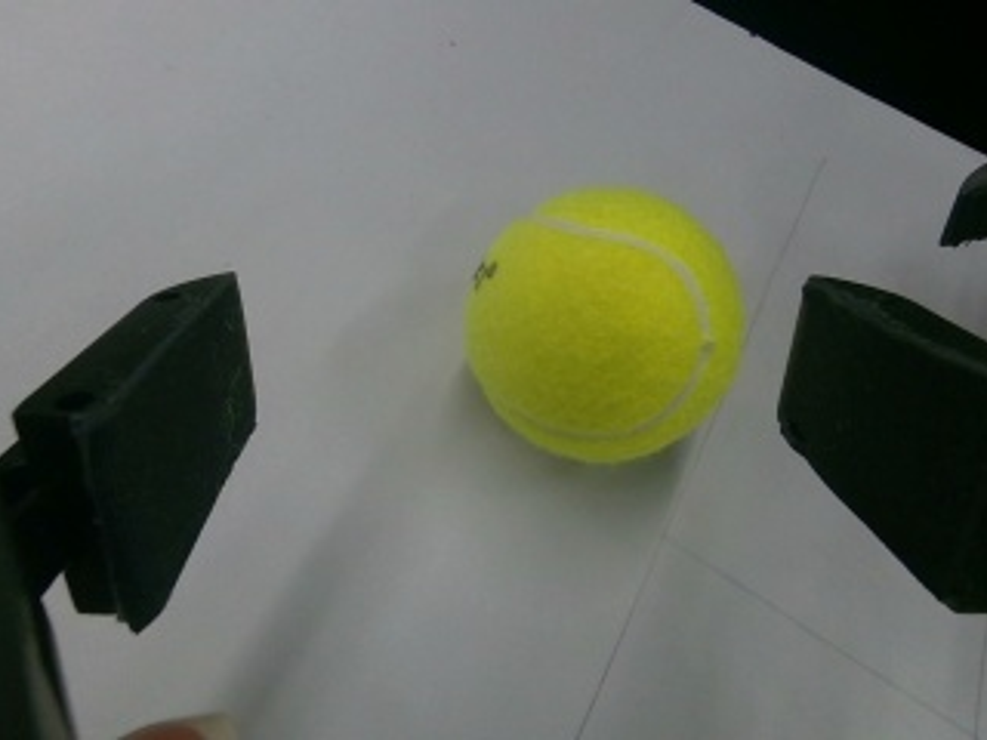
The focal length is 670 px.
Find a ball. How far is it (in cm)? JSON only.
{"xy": [606, 322], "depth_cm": 13.6}
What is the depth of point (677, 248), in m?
0.142
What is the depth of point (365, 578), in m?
0.159
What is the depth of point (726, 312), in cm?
14.6
